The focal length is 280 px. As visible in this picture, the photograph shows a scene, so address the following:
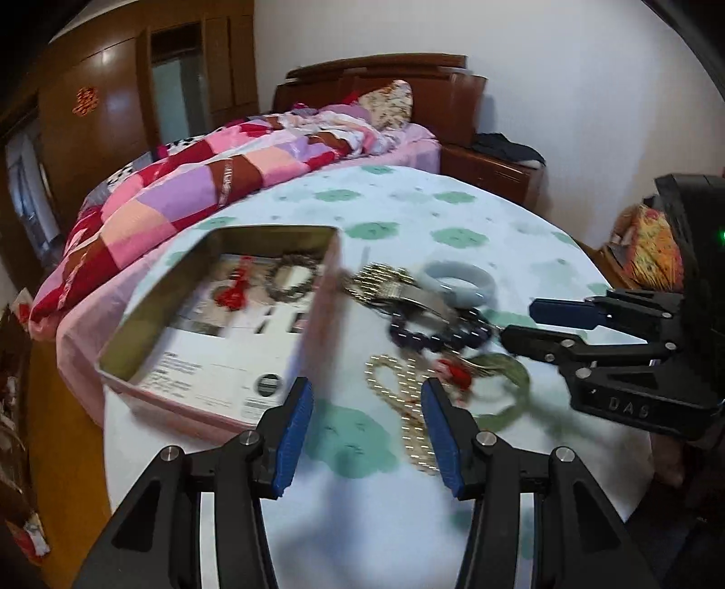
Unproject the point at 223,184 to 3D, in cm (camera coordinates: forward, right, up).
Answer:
(73.7, -45.1, 40.7)

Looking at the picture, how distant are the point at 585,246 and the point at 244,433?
195.8cm

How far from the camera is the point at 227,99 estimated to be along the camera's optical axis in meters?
2.18

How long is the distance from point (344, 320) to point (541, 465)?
0.19 m

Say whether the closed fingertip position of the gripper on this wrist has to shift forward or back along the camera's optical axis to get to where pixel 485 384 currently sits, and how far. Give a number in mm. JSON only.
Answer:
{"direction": "forward", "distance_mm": 49}

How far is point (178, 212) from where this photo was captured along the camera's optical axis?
649 millimetres

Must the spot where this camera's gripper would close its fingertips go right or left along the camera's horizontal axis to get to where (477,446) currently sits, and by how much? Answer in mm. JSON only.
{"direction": "right", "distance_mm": 33}

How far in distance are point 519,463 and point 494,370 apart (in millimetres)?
128

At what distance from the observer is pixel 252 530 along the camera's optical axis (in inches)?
1.68

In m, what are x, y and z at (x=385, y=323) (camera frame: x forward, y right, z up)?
(0.226, 0.016, -0.009)

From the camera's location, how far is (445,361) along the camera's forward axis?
0.17 m

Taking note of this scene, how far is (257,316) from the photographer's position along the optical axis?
0.746 feet

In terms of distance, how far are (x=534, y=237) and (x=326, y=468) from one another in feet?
1.19

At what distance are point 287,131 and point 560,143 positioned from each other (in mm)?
1516

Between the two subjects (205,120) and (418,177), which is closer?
(418,177)

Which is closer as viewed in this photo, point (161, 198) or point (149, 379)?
point (149, 379)

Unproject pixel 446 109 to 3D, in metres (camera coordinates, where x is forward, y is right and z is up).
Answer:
(1.255, 0.467, 1.176)

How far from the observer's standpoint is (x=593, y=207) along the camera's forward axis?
1.17 m

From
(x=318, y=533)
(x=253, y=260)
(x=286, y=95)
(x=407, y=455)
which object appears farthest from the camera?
(x=286, y=95)

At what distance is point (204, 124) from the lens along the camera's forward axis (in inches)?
88.68

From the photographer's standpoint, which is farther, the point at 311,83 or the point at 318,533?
the point at 311,83

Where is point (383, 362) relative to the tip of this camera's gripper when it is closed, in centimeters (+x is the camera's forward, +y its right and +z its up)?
(6.7, 1.3, -0.1)

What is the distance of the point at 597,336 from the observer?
19.7 centimetres

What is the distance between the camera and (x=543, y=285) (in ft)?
0.83

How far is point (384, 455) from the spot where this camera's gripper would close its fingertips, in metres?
0.05

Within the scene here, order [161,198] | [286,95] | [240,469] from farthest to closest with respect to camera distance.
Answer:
[286,95]
[161,198]
[240,469]

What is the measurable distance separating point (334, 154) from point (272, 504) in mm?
1196
